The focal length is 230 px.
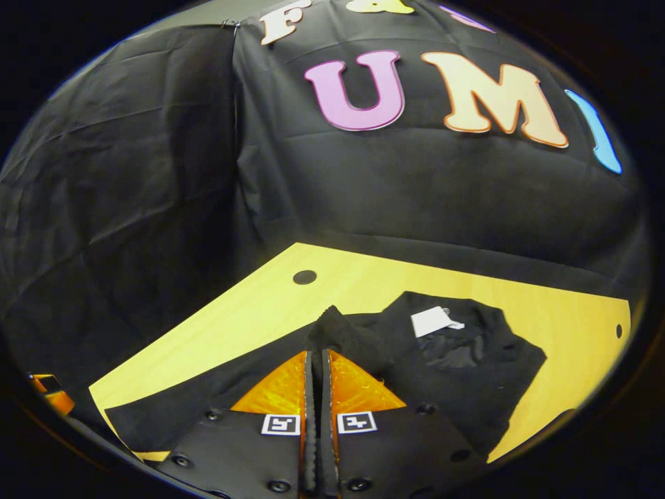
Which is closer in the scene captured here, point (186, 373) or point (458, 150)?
point (186, 373)

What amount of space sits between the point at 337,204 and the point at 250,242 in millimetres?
395

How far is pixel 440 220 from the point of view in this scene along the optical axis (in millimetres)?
575

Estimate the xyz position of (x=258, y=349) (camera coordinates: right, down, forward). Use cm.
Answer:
(-11.0, 17.1, 30.2)

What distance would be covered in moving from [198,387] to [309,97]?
0.805 metres

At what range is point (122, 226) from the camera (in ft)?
1.462

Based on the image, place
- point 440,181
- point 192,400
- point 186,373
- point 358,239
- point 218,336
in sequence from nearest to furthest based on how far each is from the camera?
point 192,400, point 186,373, point 218,336, point 440,181, point 358,239

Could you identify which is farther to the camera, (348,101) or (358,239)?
(358,239)

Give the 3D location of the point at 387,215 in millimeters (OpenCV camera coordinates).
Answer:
(157, -110, 630)

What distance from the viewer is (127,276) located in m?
0.453

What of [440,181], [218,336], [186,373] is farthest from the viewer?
[440,181]

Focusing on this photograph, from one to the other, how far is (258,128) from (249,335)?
69.6 cm

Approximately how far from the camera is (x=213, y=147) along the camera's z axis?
0.683 metres

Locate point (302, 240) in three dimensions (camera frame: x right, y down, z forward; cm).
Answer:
(-10.1, -3.8, 77.4)

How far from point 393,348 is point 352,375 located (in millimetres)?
204

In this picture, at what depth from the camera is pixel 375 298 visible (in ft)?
1.296

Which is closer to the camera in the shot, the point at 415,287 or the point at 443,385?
the point at 443,385

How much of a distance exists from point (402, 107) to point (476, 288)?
523 mm

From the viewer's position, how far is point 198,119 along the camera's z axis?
2.011 ft

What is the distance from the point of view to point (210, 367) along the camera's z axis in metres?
0.268

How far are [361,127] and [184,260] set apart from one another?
2.309 feet

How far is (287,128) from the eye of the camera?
0.603 m

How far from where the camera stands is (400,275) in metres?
0.447
